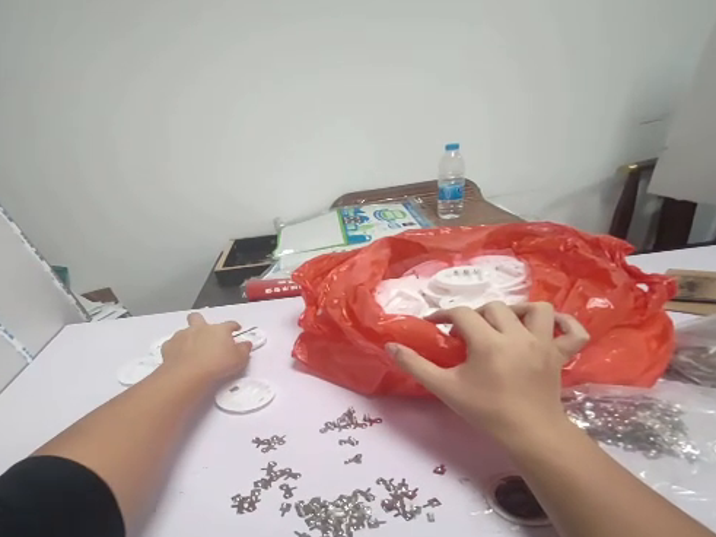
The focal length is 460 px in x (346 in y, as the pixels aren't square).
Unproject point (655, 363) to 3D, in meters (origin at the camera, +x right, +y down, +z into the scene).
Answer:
(0.271, 0.119, 0.448)

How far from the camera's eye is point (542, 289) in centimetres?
50.1

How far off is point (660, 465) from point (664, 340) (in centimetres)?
15.6

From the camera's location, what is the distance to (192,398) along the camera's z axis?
0.401m

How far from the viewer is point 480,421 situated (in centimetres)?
30.8

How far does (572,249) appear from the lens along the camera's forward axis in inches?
24.19

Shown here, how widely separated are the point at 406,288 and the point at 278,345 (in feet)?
0.641

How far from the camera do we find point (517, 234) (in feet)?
2.296

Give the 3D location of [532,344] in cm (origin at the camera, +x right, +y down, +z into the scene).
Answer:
(11.8, 7.1, 32.5)

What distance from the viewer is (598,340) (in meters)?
0.427

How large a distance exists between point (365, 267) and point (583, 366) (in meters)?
0.240

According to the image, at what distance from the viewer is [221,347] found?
0.472 m

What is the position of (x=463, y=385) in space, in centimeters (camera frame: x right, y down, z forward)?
(7.4, 11.1, 32.2)

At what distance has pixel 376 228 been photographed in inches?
47.24

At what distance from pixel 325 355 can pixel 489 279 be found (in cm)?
22.9

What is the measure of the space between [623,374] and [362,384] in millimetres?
238

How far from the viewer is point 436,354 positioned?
1.145ft
